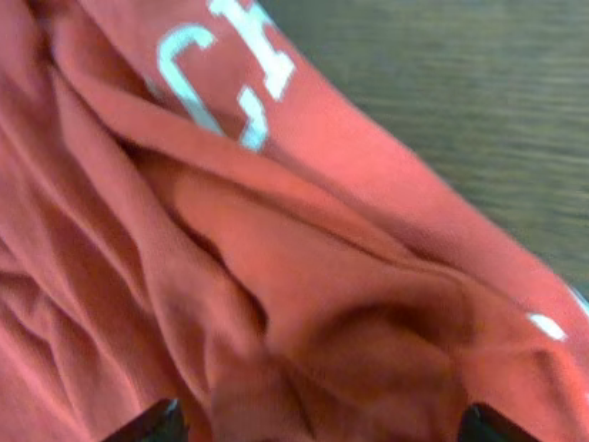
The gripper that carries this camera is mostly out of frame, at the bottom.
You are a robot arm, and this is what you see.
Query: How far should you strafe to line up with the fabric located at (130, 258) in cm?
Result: Left 4.8 cm.
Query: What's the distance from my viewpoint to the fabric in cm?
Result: 11.5 cm.
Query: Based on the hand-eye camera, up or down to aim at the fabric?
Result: Up.
